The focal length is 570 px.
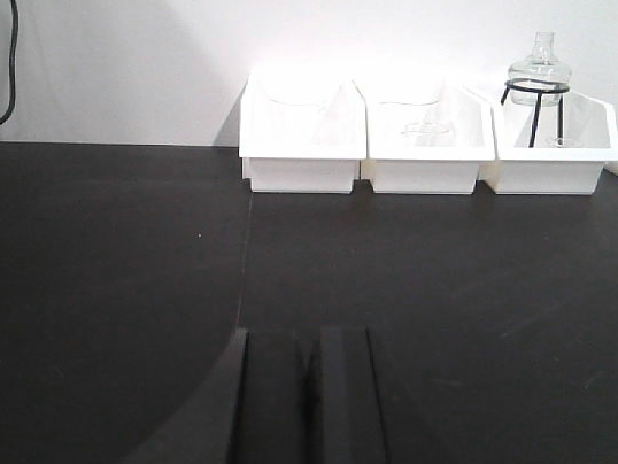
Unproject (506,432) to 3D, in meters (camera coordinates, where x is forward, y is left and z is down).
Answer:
(0.350, -0.119, 0.122)

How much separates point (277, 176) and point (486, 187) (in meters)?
0.276

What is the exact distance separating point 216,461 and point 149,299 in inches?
16.50

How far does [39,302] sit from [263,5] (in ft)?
1.746

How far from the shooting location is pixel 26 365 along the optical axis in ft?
1.284

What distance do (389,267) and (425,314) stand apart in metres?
0.083

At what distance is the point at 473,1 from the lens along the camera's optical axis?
2.681ft

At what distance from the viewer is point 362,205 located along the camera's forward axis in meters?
0.680

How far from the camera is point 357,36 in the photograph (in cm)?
83.1

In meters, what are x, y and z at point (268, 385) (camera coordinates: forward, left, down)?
(0.096, 0.007, 0.026)

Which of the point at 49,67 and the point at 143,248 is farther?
the point at 49,67

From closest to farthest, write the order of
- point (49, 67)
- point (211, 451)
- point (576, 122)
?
point (211, 451)
point (576, 122)
point (49, 67)

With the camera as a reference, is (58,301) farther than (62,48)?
No

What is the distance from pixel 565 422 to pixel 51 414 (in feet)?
1.043

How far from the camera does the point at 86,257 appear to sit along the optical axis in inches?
21.14

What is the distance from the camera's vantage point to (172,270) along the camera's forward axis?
521mm

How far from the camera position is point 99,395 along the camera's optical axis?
36.7cm

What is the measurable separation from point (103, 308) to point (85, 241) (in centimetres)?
13.4

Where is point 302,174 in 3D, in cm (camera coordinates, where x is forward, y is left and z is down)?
(69.8, 0.8, -7.1)

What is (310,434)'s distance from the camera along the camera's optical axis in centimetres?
8.5

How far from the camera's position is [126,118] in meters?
0.866

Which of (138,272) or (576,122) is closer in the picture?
(138,272)

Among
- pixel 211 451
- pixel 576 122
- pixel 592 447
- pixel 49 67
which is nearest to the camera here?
pixel 211 451
